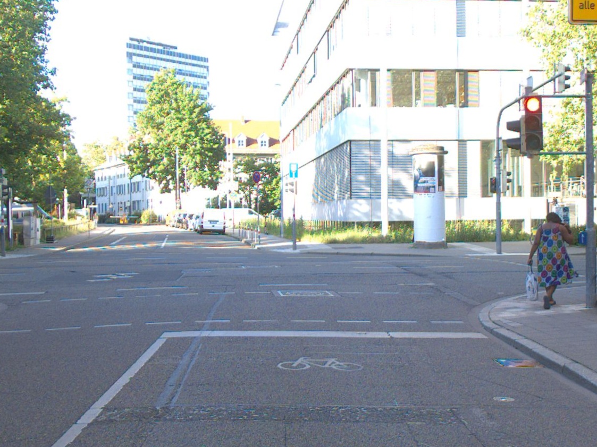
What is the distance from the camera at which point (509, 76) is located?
157 ft

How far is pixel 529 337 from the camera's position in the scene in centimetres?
1072

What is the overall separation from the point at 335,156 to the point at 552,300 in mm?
39229

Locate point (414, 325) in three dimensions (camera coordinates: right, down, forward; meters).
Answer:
(1.66, 1.38, 12.20)

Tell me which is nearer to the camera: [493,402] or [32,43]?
[493,402]

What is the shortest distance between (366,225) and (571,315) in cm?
3561

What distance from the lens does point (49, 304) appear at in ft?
52.3

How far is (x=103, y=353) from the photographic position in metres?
9.97

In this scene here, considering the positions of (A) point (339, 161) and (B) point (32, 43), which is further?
(A) point (339, 161)

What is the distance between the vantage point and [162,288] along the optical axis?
18219 mm

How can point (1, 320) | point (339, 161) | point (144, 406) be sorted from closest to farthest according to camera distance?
point (144, 406) → point (1, 320) → point (339, 161)

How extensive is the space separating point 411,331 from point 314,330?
1.33m

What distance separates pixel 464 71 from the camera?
47.7m

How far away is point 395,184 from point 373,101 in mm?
6797

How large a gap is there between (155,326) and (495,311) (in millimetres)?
5373

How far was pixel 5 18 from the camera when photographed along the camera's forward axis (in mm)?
32910

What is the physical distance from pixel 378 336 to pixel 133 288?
8.49 meters

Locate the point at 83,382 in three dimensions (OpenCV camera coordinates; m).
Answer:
(-2.04, 1.44, 8.24)

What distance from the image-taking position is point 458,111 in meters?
47.4

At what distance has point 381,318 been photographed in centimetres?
1298

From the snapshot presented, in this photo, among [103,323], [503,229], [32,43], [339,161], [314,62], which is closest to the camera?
[103,323]

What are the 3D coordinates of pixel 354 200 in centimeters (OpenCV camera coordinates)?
(310, -121, 4693)

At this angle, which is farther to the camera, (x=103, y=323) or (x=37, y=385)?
(x=103, y=323)
